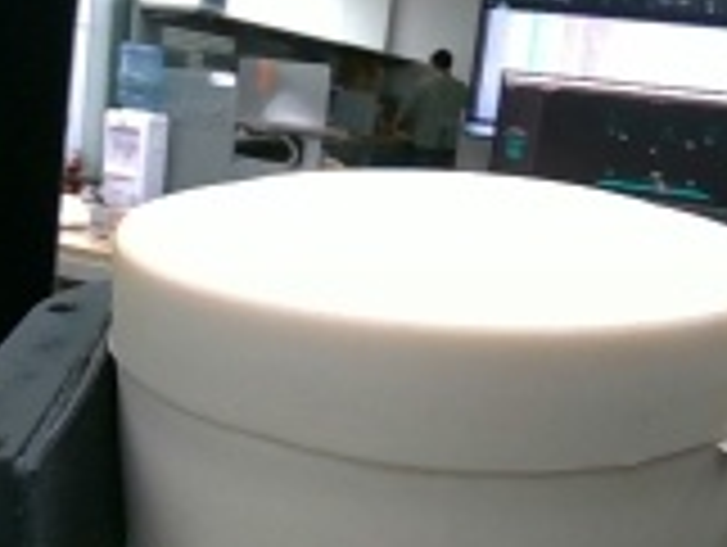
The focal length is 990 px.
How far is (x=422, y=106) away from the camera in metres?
5.876

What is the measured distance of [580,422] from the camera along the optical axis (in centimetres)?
6.5

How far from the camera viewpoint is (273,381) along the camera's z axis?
6.6 centimetres

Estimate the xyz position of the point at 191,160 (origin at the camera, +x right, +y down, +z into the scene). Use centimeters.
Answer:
(-86.2, -56.3, 489.5)

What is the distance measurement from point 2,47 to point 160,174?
3.688 meters

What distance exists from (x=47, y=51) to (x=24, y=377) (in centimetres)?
120.6

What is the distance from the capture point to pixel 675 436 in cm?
6.8

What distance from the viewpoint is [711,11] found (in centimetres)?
423.3

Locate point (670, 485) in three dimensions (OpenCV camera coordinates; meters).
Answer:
(0.021, 0.015, 0.070)

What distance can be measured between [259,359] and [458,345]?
1.3 cm

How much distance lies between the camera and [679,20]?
425.4cm

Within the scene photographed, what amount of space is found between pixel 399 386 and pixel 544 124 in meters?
1.905

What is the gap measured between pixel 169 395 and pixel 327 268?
15 mm

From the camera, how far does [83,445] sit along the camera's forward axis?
0.252 feet

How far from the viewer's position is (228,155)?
4.872 m

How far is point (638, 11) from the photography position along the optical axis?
4282 mm

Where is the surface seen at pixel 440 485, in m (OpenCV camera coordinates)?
(0.005, 0.014, 0.065)
